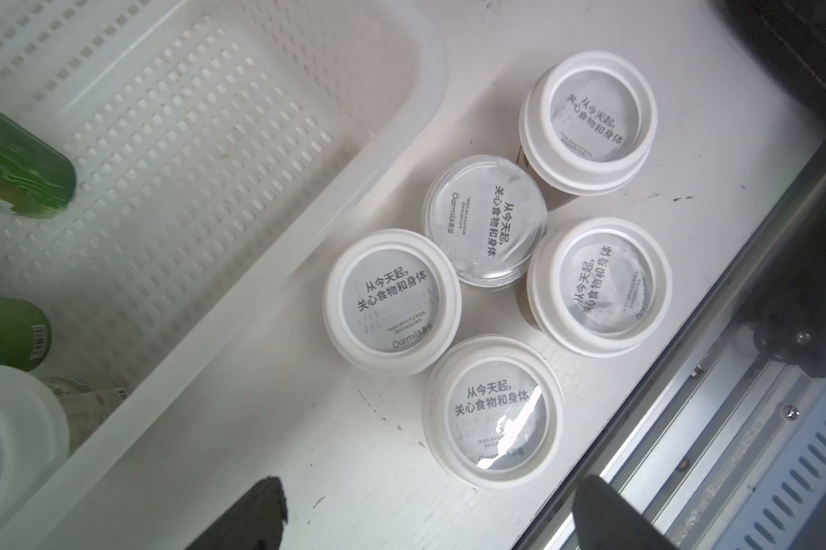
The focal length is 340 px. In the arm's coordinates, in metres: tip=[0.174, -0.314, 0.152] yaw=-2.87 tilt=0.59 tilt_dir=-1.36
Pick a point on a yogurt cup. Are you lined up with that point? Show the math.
Yogurt cup: at (392, 298)
Where the gripper would land: (426, 428)
Offset right in the picture ≈ -0.018 m
Offset up in the picture ≈ 0.060 m
Picture right, in the arm's axes = (cos(yaw), sin(yaw)) = (cos(-2.87), sin(-2.87)) = (-0.963, -0.268)
Picture up, in the arm's axes = (-sin(yaw), cos(yaw)) = (0.268, -0.963)
Move = offset right × picture right + offset up × picture up = -0.018 × (-0.963, -0.268) + 0.060 × (0.268, -0.963) = (0.033, -0.053) m
Target = tip + move = (0.174, -0.314) + (0.033, -0.053) = (0.207, -0.367) m
Length of the move = √(0.033² + (-0.053)²) = 0.062 m
Lined up (within 0.02 m)? 0.062 ≥ 0.02, so no
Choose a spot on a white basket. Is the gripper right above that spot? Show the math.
White basket: at (230, 117)
Where the gripper would land: (426, 428)
Offset right in the picture ≈ -0.142 m
Offset up in the picture ≈ 0.193 m
Picture right, in the arm's axes = (cos(yaw), sin(yaw)) = (cos(-2.87), sin(-2.87)) = (-0.963, -0.268)
Picture up, in the arm's axes = (-sin(yaw), cos(yaw)) = (0.268, -0.963)
Move = offset right × picture right + offset up × picture up = -0.142 × (-0.963, -0.268) + 0.193 × (0.268, -0.963) = (0.188, -0.148) m
Target = tip + move = (0.174, -0.314) + (0.188, -0.148) = (0.362, -0.462) m
Length of the move = √(0.188² + (-0.148)²) = 0.239 m
Lined up (within 0.02 m)? 0.239 ≥ 0.02, so no
